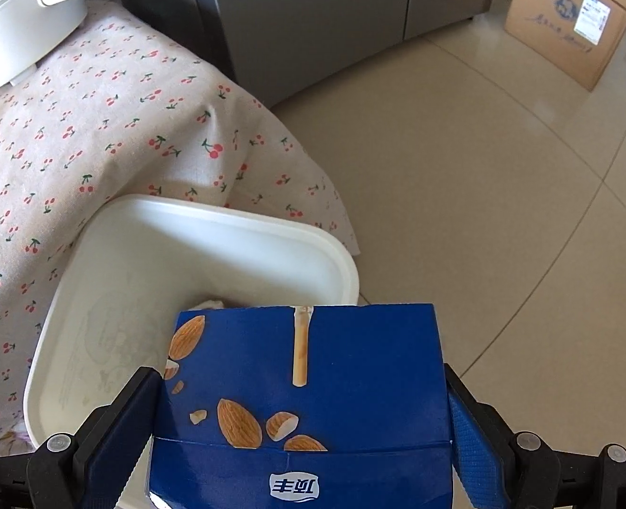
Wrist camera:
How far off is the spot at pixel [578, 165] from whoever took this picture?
The depth is 607 millimeters.

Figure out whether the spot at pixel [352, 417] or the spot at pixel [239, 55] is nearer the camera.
That's the spot at pixel [352, 417].

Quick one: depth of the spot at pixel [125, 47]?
279 millimeters, roughly.

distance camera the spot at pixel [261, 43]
It's 449 millimeters away.

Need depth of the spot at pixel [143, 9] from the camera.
Somewhere near 530 millimeters.

